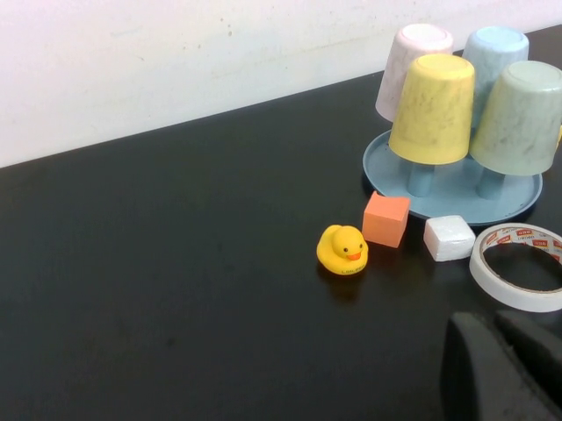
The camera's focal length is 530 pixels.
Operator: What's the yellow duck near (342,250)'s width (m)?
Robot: 0.046 meters
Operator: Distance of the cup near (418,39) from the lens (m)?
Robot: 0.548 meters
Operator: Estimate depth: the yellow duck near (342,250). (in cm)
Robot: 47.7 centimeters
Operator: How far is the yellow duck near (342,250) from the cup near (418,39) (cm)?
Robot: 23.8 centimeters
